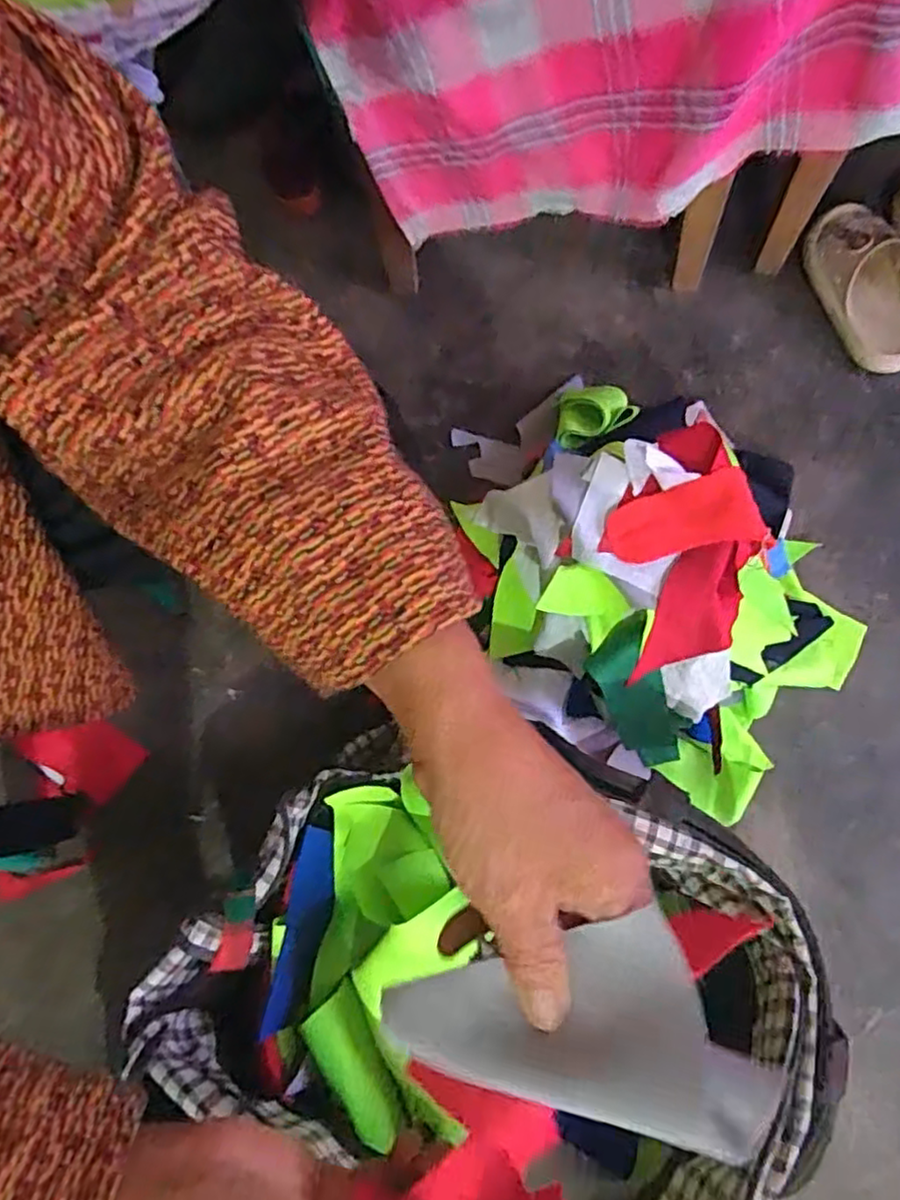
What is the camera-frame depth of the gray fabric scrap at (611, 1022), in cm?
25.0
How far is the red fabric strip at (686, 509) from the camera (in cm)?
59.3
